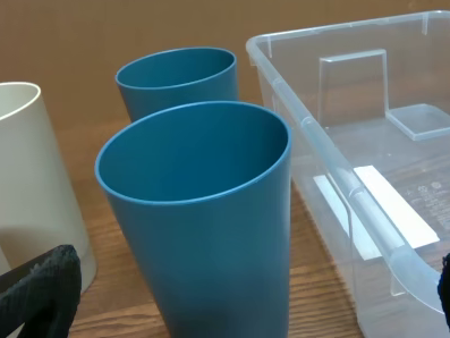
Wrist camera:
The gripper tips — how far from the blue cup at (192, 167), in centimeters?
13.4
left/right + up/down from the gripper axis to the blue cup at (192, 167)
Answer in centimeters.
left: 4.3, then down: 4.3
